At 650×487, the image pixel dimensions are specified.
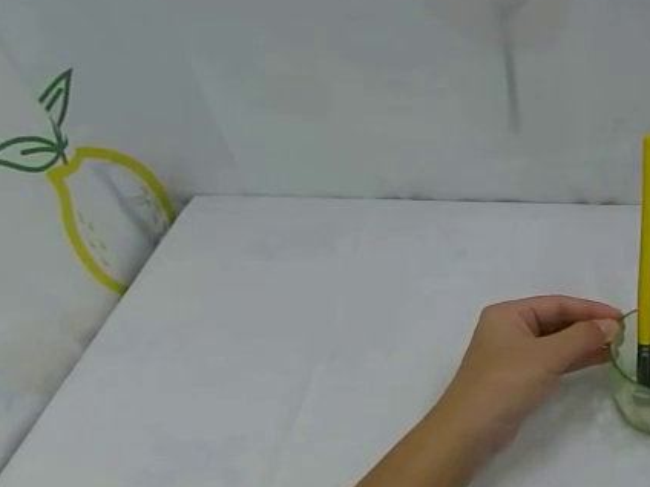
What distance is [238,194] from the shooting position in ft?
2.44

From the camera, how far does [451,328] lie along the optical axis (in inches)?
21.51

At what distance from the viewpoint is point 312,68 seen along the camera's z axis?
588 millimetres

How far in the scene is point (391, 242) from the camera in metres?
0.63

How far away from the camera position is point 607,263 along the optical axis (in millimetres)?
557

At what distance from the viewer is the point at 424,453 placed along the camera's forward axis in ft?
1.35

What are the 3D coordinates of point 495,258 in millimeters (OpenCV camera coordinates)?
(140, 15, 590)

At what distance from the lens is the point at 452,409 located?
1.406 feet

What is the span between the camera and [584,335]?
43.0 centimetres

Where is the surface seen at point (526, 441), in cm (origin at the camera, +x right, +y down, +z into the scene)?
(13.5, 15.1, 48.3)

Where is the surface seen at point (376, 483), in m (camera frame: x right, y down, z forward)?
(0.030, 0.146, 0.415)

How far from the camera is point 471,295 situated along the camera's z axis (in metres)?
0.56
